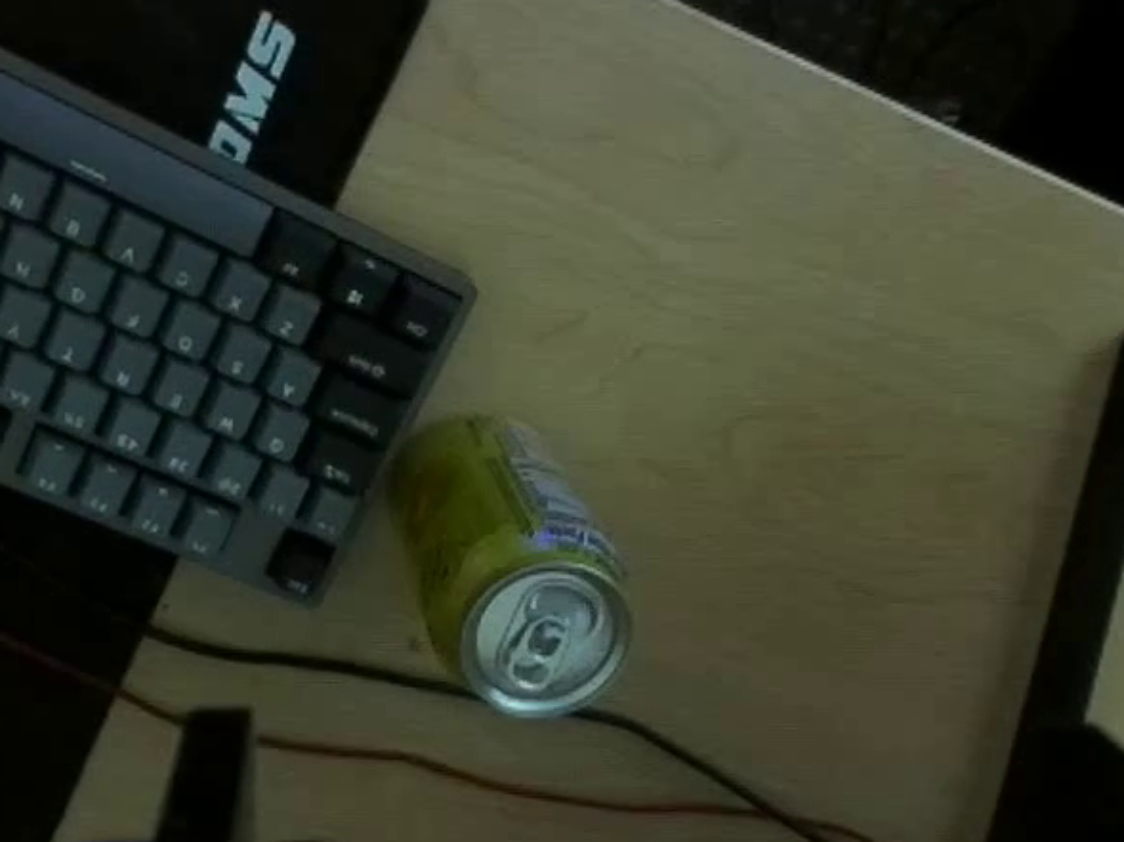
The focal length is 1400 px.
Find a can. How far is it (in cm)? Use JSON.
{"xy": [516, 564], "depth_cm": 42.9}
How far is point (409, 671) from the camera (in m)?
0.57
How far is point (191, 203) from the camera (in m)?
0.46
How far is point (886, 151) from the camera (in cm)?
50.7
